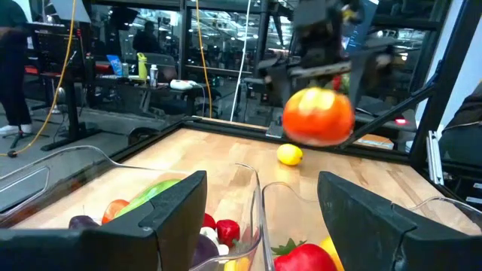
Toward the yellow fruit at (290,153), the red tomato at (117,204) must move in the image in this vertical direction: up.
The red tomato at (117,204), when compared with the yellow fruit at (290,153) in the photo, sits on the left.
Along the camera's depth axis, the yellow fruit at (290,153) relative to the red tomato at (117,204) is farther.
